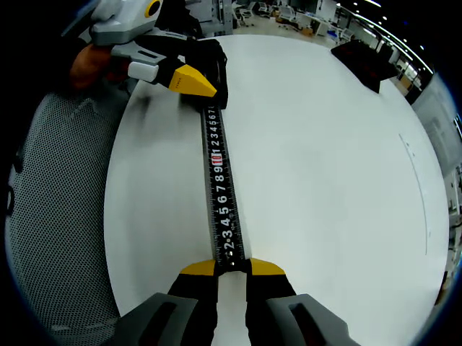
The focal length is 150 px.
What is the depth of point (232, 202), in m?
0.123
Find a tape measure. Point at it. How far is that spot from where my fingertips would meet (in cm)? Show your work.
Where the fingertips would meet: at (237, 253), depth ~ 12.5 cm
Tape measure: at (224, 215), depth ~ 11.8 cm
Ahead = object depth - fingertip depth = 11.8 - 12.5 = -0.7 cm
Right of the fingertips ~ -1.1 cm
Down from the fingertips ~ -3.6 cm
Distance = sqrt(ahead**2 + right**2 + down**2) = sqrt((-0.7)**2 + (-1.1)**2 + (-3.6)**2) = 3.8 cm
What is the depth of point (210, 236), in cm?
13.4
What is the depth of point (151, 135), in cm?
17.4
